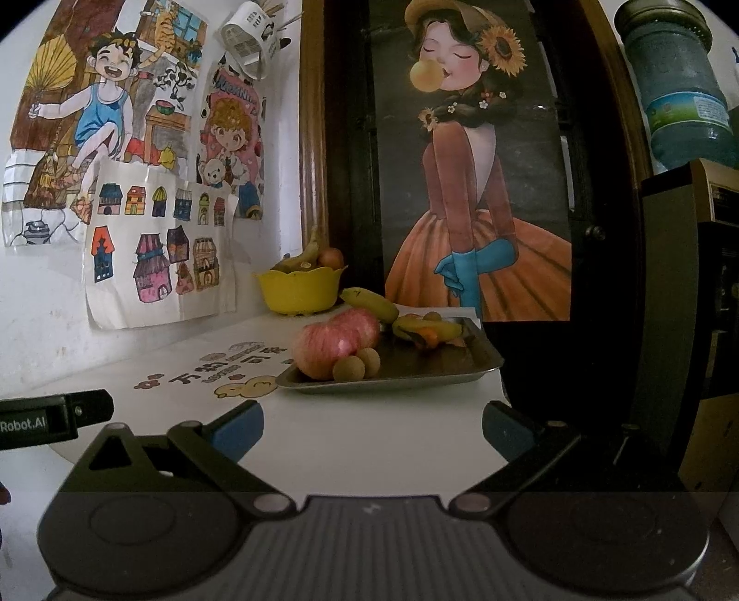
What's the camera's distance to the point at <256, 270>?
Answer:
Maybe 78.5 cm.
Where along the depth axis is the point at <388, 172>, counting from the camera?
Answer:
It's roughly 100.6 cm from the lens.
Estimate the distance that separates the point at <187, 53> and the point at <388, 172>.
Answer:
The distance is about 70.0 cm.
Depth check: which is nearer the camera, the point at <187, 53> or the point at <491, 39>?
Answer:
I'd say the point at <187, 53>.
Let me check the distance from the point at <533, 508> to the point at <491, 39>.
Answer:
About 132.6 cm, straight-line.
